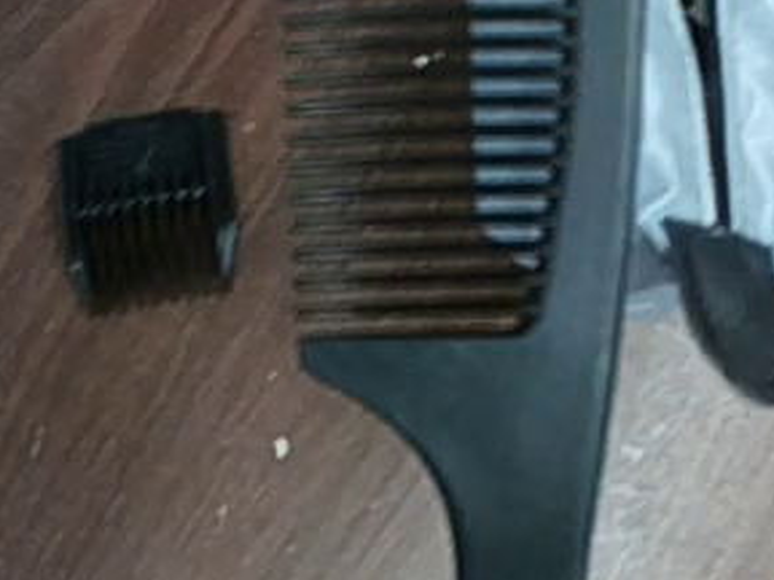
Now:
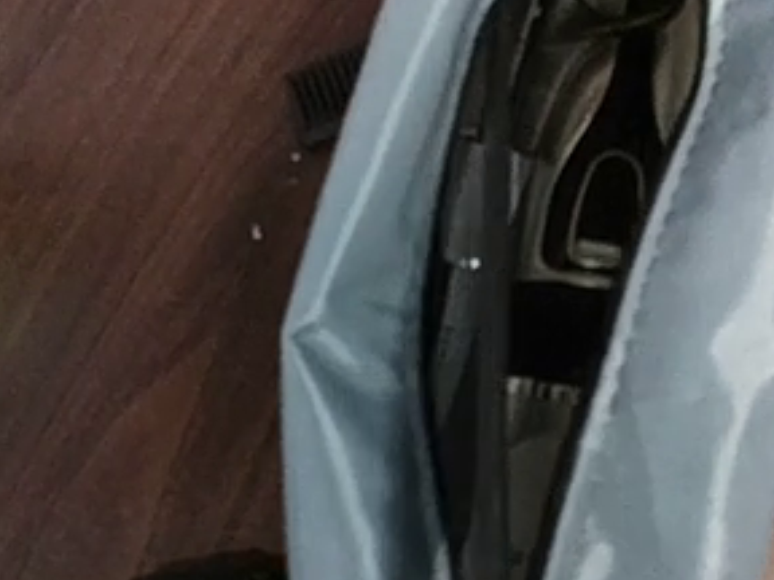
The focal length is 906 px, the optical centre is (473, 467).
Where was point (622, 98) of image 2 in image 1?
out of view
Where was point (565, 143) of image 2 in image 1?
out of view
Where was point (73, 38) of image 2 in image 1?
out of view
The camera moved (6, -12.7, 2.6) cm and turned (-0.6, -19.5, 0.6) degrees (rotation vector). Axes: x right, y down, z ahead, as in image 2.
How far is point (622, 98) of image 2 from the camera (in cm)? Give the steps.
In image 1: out of view, so can't triangulate
Depth by eye ≈ 12.5 cm
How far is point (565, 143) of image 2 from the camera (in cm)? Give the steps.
In image 1: out of view, so can't triangulate
Depth by eye ≈ 12.5 cm
